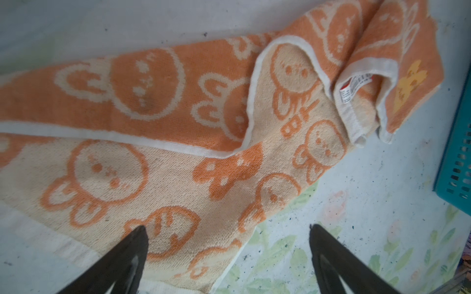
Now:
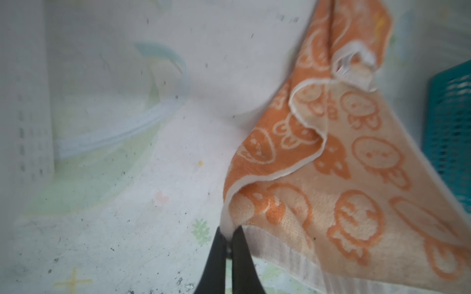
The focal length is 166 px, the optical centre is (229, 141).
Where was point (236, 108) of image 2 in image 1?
[209, 18]
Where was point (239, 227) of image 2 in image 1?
moved
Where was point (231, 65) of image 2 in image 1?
out of view
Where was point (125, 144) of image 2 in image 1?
out of view
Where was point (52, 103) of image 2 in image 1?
out of view
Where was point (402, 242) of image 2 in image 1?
out of view
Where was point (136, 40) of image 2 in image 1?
out of view
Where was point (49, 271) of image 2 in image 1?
out of view
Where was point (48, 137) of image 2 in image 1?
out of view
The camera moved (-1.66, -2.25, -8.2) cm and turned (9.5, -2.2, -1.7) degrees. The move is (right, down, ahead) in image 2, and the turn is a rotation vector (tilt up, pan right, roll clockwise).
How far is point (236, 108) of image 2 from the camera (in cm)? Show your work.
Same point in image 1: (209, 18)
Lens distortion: small, but non-square pixels can throw off triangulation
Depth by eye ≈ 21.4 cm
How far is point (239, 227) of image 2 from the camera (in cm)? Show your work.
Same point in image 1: it moved, so can't triangulate
Depth by eye ≈ 9.0 cm
